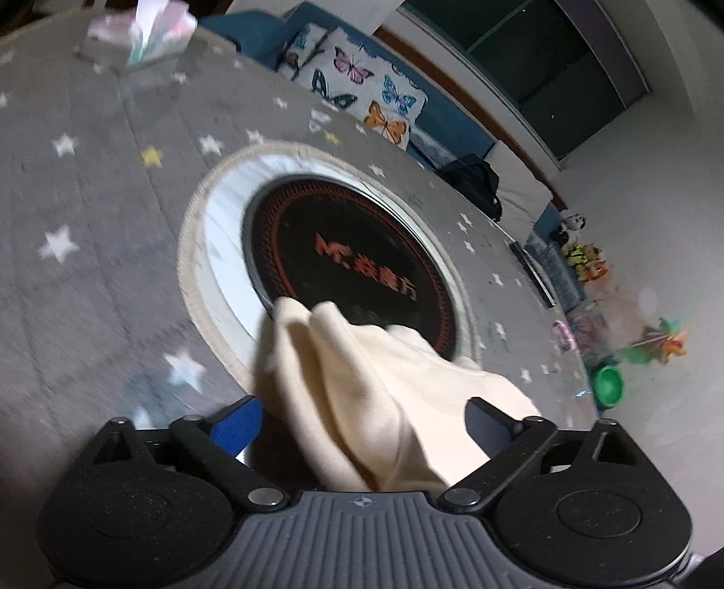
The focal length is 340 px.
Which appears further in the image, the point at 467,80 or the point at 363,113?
the point at 467,80

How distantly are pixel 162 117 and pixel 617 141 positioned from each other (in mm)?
3329

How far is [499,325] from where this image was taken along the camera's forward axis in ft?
1.384

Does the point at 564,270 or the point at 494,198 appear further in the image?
the point at 564,270

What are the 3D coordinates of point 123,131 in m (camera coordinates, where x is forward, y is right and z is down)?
(0.187, -0.195, -0.152)

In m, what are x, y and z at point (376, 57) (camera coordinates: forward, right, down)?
(1.231, 0.053, -1.224)

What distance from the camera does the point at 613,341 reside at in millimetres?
1709

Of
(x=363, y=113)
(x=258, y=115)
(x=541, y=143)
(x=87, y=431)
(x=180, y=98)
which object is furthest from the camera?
(x=541, y=143)

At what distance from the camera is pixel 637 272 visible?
5.703 feet

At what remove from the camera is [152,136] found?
205 millimetres

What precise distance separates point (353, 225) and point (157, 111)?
0.227 metres

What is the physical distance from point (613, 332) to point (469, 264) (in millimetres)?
2015

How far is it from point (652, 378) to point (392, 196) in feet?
6.603

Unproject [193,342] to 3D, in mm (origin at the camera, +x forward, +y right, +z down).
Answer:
(164, -92, 12)

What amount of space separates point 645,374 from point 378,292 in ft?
6.780

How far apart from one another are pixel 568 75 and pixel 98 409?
3.309m

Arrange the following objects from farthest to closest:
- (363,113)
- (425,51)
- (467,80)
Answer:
(467,80)
(425,51)
(363,113)

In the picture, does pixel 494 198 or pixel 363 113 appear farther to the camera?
pixel 494 198

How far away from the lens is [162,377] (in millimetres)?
143

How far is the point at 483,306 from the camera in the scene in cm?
41.4

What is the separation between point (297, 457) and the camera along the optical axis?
16.8 centimetres

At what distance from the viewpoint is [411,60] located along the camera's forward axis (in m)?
1.579

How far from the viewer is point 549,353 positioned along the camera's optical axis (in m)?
0.515
